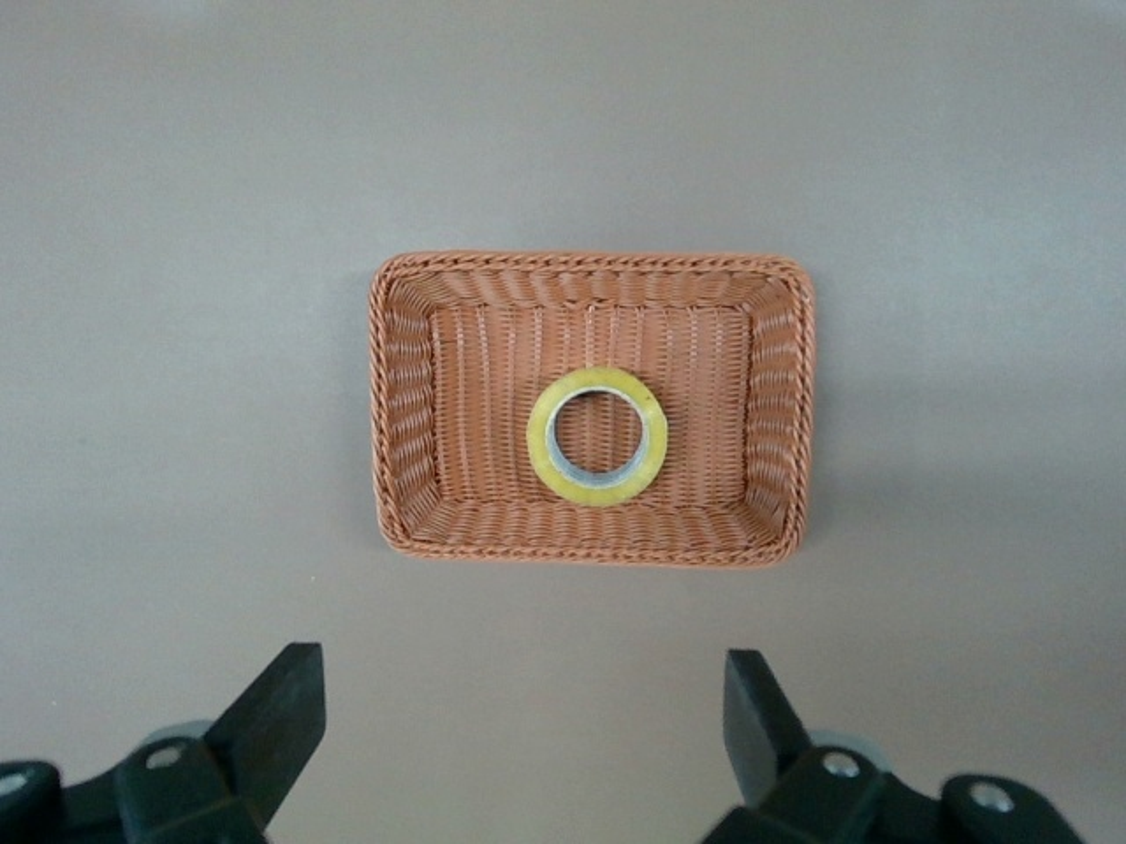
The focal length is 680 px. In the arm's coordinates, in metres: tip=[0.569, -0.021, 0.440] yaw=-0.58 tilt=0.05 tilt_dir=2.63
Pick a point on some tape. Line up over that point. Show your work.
Tape: at (584, 487)
Going straight down, the gripper lands at: (583, 454)
Gap right in the picture ≈ 0.003 m
Gap up in the picture ≈ -0.021 m
Picture right, in the arm's axes = (cos(yaw), sin(yaw)) = (cos(-0.58), sin(-0.58)) = (0.836, -0.548)
Picture up, in the arm's axes = (-sin(yaw), cos(yaw)) = (0.548, 0.836)
Move = gap right * picture right + gap up * picture up = 0.003 * (0.836, -0.548) + (-0.021) * (0.548, 0.836) = (-0.009, -0.019) m
New position = tip + move = (0.569, -0.021) + (-0.009, -0.019) = (0.560, -0.040) m
Length of the move = sqrt((-0.009)^2 + (-0.019)^2) = 0.021 m
Lined up before the move (within 0.02 m)? 0.021 >= 0.02, so no
